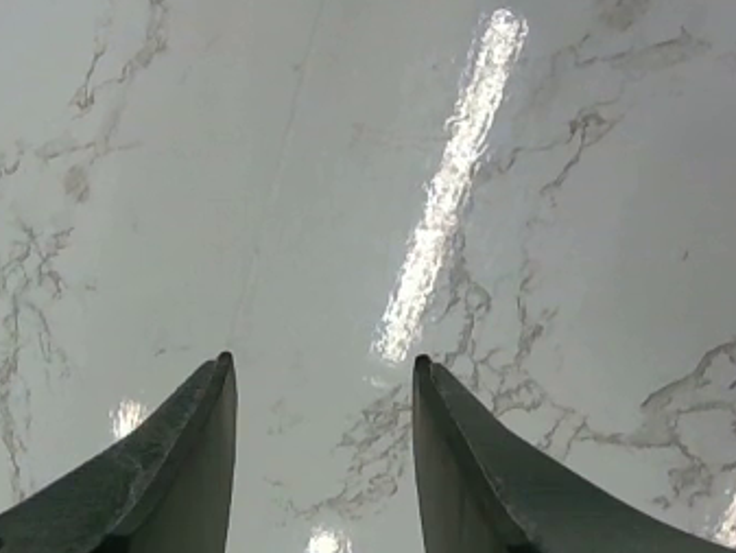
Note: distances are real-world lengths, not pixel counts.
**Distance, the spot at (206, 527) to the spot at (645, 433)? A rough figure will do. Reply in plain English.**
As the crow flies, the spot at (206, 527) to the spot at (645, 433) is 146 mm.

**Which one is farther, camera-wise: the spot at (645, 433) or the spot at (260, 451)? Reply in plain English.**
Seen from the camera, of the spot at (645, 433) and the spot at (260, 451) the further one is the spot at (260, 451).

**Of the spot at (337, 451) and the spot at (206, 527), which lies nearer to the camera? Reply in plain English.**
Between the spot at (337, 451) and the spot at (206, 527), the one that comes first in depth is the spot at (206, 527).

**Estimate how far from the lens the spot at (27, 436) is. A rough figure will do. Reply in plain English.**
The image puts the spot at (27, 436) at a depth of 343 mm.

**How long would a straight line from the spot at (204, 272) to the spot at (337, 451) be? A rough figure will do. Reply in plain English.**
A string stretched from the spot at (204, 272) to the spot at (337, 451) would measure 73 mm.

